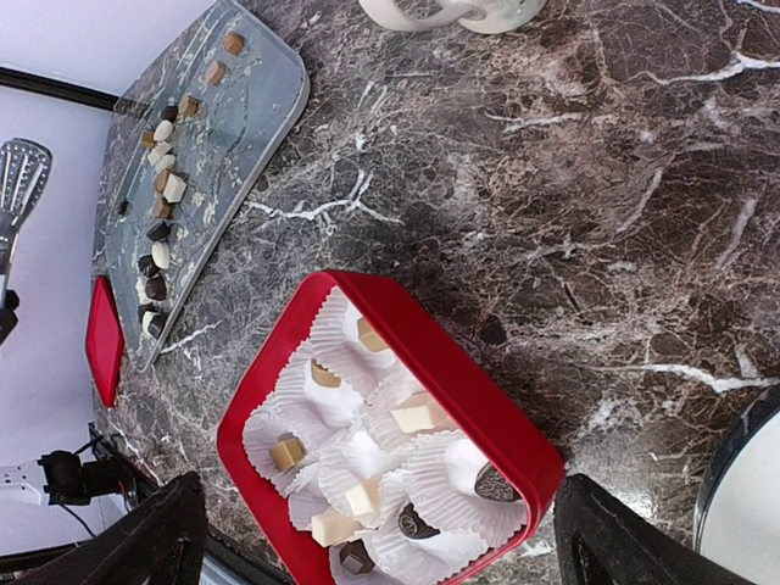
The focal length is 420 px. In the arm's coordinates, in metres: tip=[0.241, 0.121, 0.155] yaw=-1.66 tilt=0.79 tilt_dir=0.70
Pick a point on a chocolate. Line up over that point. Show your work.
Chocolate: pixel (412, 527)
Where the gripper would land: (537, 404)
Gap right in the picture ≈ -0.070 m
Gap up in the picture ≈ -0.084 m
Picture right, in the arm's axes = (cos(yaw), sin(yaw)) = (cos(-1.66), sin(-1.66)) = (-0.089, -0.996)
Picture up, in the arm's axes = (-sin(yaw), cos(yaw)) = (0.996, -0.089)
Move = gap right · picture right + gap up · picture up = -0.070 · (-0.089, -0.996) + (-0.084) · (0.996, -0.089) = (-0.077, 0.077) m
Target = tip + move = (0.241, 0.121) + (-0.077, 0.077) = (0.164, 0.198) m
Length of the move = √((-0.077)² + 0.077²) = 0.109 m
Already lined up (within 0.02 m)? 0.109 ≥ 0.02, so no
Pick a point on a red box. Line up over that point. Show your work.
Red box: pixel (500, 429)
Where the gripper would land: (537, 404)
Gap right in the picture ≈ -0.009 m
Gap up in the picture ≈ -0.007 m
Picture right, in the arm's axes = (cos(yaw), sin(yaw)) = (cos(-1.66), sin(-1.66)) = (-0.089, -0.996)
Picture up, in the arm's axes = (-sin(yaw), cos(yaw)) = (0.996, -0.089)
Move = gap right · picture right + gap up · picture up = -0.009 · (-0.089, -0.996) + (-0.007) · (0.996, -0.089) = (-0.006, 0.010) m
Target = tip + move = (0.241, 0.121) + (-0.006, 0.010) = (0.235, 0.131) m
Length of the move = √((-0.006)² + 0.010²) = 0.012 m
Already lined up (within 0.02 m)? 0.012 < 0.02, so yes
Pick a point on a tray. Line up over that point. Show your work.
Tray: pixel (226, 145)
Where the gripper would land: (537, 404)
Gap right in the picture ≈ -0.297 m
Gap up in the picture ≈ 0.228 m
Picture right, in the arm's axes = (cos(yaw), sin(yaw)) = (cos(-1.66), sin(-1.66)) = (-0.089, -0.996)
Picture up, in the arm's axes = (-sin(yaw), cos(yaw)) = (0.996, -0.089)
Move = gap right · picture right + gap up · picture up = -0.297 · (-0.089, -0.996) + 0.228 · (0.996, -0.089) = (0.254, 0.276) m
Target = tip + move = (0.241, 0.121) + (0.254, 0.276) = (0.495, 0.397) m
Length of the move = √(0.254² + 0.276²) = 0.375 m
Already lined up (within 0.02 m)? 0.375 ≥ 0.02, so no
